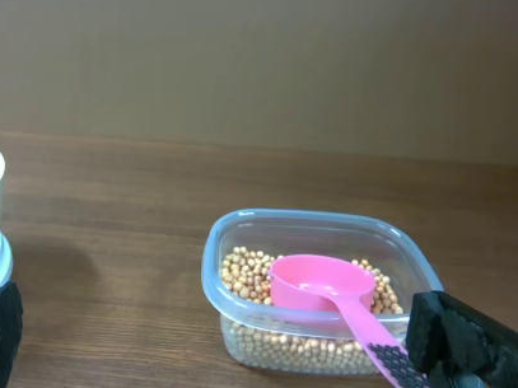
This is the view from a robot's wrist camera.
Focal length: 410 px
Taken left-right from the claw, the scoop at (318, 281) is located 7.5 centimetres to the right.
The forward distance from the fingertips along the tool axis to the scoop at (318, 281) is 18.4 centimetres.
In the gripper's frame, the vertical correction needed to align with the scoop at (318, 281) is 15.3 centimetres down.
